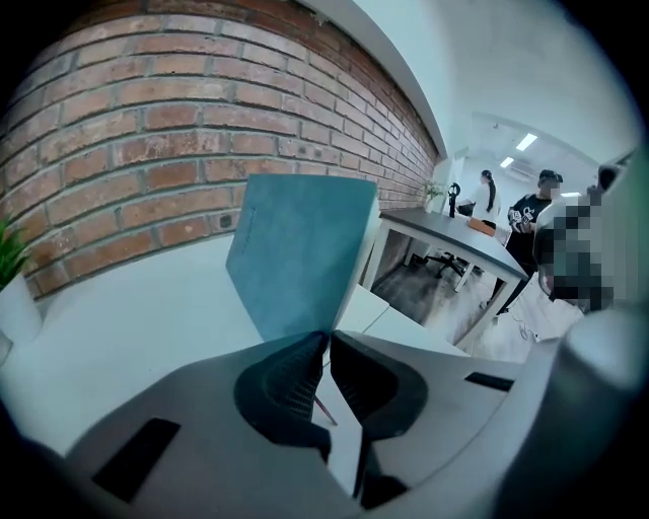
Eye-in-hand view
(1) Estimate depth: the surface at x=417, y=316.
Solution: Roughly 44.5 in from the viewpoint.
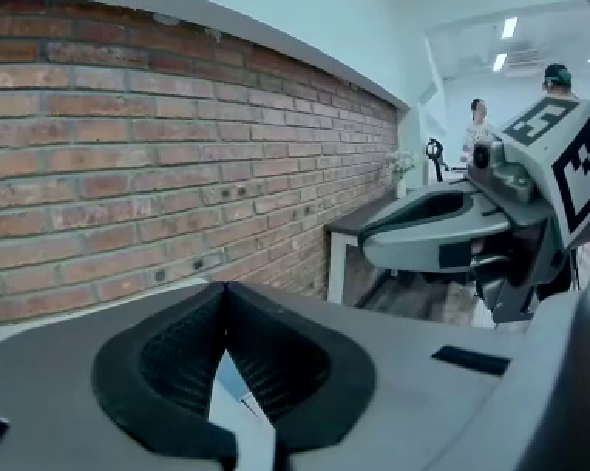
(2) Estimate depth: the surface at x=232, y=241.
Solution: Roughly 27.6 in from the viewpoint.
